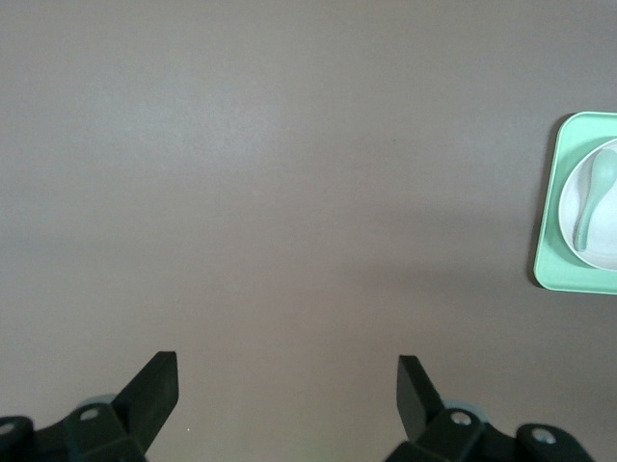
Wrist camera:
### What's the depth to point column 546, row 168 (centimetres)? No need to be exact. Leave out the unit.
55

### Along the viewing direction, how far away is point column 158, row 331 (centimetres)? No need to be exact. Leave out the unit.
61

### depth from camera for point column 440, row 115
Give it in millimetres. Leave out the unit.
542

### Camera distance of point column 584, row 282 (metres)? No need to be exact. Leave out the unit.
0.57

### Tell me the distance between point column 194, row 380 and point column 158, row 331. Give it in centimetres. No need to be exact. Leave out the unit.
10

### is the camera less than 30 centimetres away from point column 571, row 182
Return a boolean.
false

